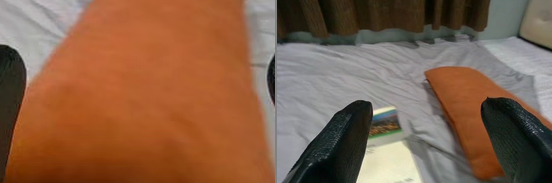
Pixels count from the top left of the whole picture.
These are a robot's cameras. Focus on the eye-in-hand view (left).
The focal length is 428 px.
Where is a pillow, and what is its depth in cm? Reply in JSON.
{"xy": [149, 89], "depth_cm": 33.1}
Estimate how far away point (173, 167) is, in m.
0.280
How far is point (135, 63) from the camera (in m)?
0.362
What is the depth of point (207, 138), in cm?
29.8
